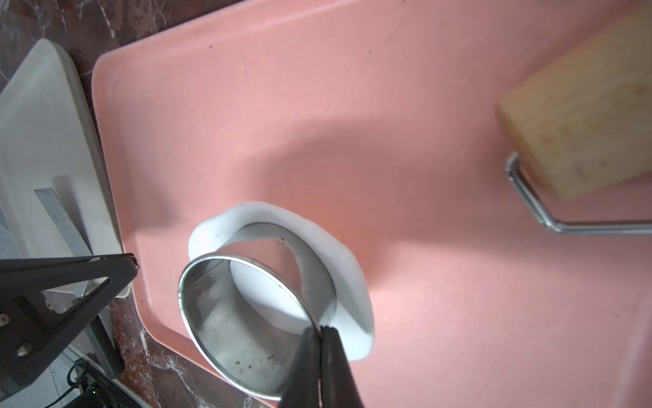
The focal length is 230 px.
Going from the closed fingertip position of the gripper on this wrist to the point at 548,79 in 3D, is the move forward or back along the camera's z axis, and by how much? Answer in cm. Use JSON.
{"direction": "back", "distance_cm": 2.6}

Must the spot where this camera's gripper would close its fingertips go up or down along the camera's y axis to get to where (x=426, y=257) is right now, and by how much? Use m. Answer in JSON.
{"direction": "up", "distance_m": 0.024}

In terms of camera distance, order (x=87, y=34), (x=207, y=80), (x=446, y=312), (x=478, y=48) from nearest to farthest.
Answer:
(x=478, y=48) → (x=446, y=312) → (x=207, y=80) → (x=87, y=34)

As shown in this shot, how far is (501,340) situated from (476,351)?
0.01 meters

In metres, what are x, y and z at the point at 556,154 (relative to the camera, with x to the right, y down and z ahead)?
(0.068, -0.013, 0.066)

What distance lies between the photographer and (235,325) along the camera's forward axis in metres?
0.12

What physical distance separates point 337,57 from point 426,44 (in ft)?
0.14

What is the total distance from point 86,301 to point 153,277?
0.09m

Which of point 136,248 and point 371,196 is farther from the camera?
point 136,248

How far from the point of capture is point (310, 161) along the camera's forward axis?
143 millimetres

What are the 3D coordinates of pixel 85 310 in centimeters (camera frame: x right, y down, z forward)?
(-16.5, 6.9, 16.1)

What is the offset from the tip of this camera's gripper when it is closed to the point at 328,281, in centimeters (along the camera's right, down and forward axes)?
(0.4, -1.8, 1.1)

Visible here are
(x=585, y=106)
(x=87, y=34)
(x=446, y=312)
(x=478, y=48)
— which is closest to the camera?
(x=585, y=106)

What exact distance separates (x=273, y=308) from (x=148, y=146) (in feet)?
0.61

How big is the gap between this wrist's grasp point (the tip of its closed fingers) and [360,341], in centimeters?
2.9

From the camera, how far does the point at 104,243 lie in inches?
11.42

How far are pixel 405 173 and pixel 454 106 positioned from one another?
0.04 metres

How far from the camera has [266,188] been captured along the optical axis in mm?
161

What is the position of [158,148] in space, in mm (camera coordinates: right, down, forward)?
(-143, -47, 204)

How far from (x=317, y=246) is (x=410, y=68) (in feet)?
0.30

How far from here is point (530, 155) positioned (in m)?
0.07

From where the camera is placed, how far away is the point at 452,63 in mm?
103

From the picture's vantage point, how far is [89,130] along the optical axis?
0.785 feet

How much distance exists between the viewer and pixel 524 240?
105mm

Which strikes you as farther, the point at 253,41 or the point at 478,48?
the point at 253,41

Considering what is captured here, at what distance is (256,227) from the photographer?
4.58 inches

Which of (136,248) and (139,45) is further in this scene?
(136,248)
